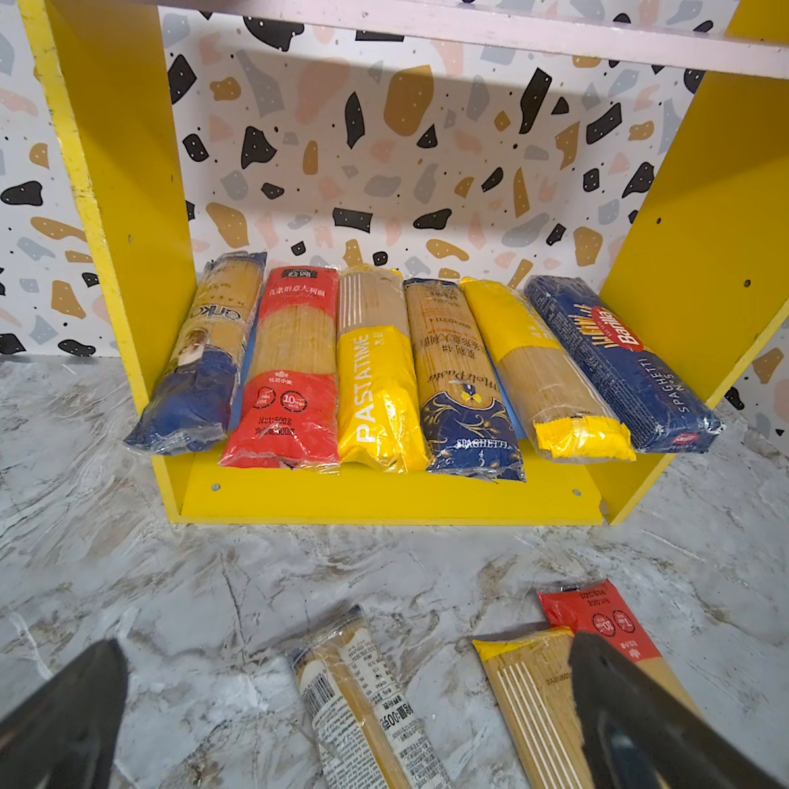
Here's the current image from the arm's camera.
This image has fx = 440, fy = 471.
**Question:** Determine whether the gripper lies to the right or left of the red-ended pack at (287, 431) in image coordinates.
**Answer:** Right

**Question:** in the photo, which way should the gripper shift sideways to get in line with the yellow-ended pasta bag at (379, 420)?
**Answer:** Right

